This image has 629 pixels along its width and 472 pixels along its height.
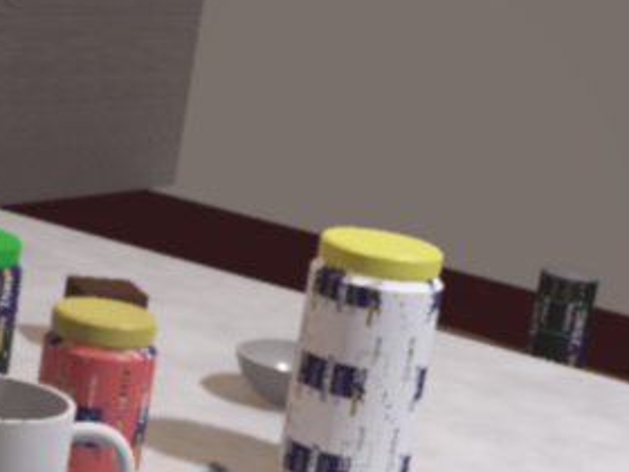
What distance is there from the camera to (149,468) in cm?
135.5

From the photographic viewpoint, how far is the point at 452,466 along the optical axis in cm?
147.1

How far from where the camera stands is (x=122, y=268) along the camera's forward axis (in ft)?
6.183

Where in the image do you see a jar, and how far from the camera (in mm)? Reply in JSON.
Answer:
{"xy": [102, 376], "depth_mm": 1288}

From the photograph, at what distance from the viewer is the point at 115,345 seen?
1289mm

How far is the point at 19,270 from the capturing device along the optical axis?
1.466 m
